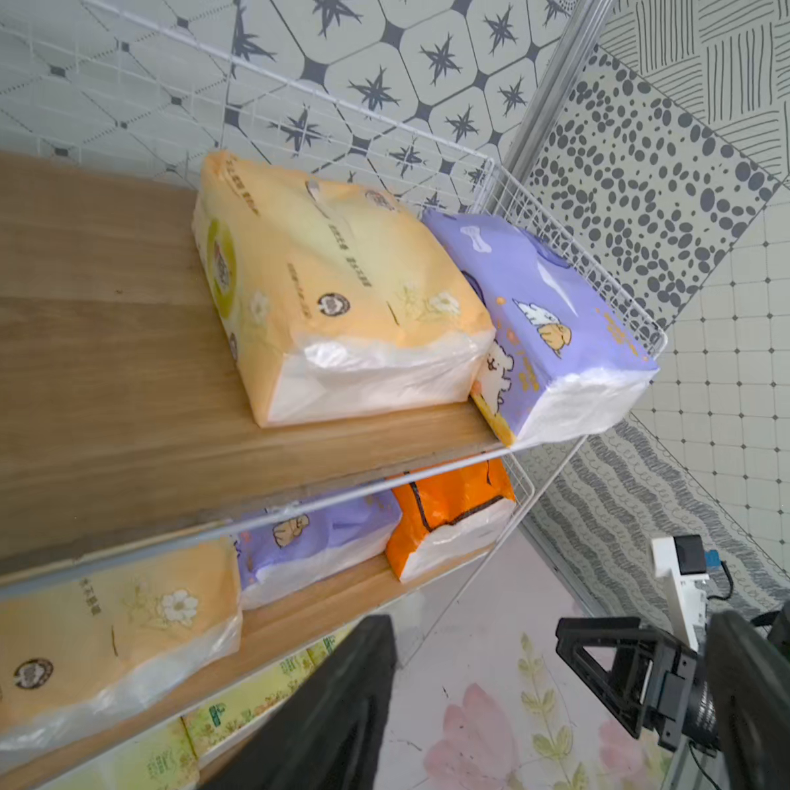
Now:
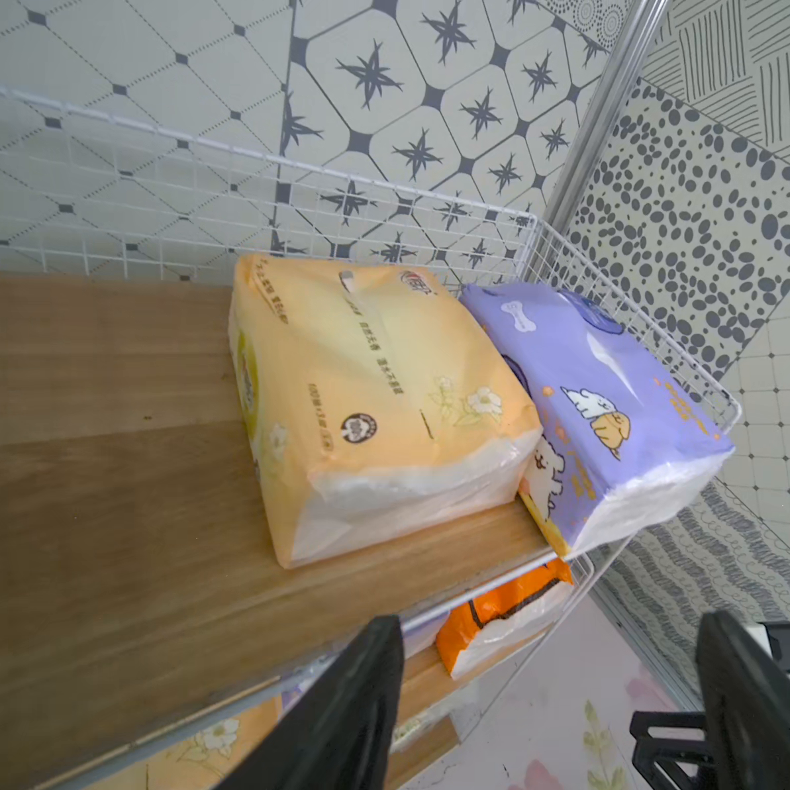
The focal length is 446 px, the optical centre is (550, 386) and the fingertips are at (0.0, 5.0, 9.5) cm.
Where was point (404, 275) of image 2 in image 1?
[368, 193]
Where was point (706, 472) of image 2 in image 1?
[635, 384]
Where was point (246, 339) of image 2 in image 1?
[220, 225]
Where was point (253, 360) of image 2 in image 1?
[229, 243]
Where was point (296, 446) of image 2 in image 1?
[279, 310]
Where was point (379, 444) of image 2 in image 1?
[351, 320]
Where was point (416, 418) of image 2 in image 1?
[384, 307]
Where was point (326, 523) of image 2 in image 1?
[303, 384]
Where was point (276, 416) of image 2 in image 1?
[257, 287]
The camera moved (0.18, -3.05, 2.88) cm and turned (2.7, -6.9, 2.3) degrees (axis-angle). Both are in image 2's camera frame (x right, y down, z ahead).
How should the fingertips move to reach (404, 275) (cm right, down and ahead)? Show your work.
Same point in image 1: (368, 193)
Lens distortion: small, but non-square pixels can throw off triangulation
Estimated depth ≈ 23.1 cm
Right of the camera ≈ -7.6 cm
Down from the camera ≈ -5.4 cm
Offset = (right, down, depth) - fingertips = (-7.6, -5.4, 23.1) - (0.0, 5.0, 9.5) = (-7.6, -10.4, 13.6) cm
Is that point where the fingertips would close? no
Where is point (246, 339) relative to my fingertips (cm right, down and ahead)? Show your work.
Same point in image 1: (220, 225)
Lens distortion: small, but non-square pixels can throw off triangulation
Estimated depth ≈ 17.3 cm
Right of the camera = (x - centre x) * depth / focal length = (246 - 550) * 17.3 / 446 = -11.8 cm
Down from the camera = (y - centre y) * depth / focal length = (339 - 386) * 17.3 / 446 = -1.8 cm
Offset = (right, down, depth) - fingertips = (-11.8, -1.8, 17.3) - (0.0, 5.0, 9.5) = (-11.8, -6.8, 7.8) cm
Is that point where the fingertips would close? no
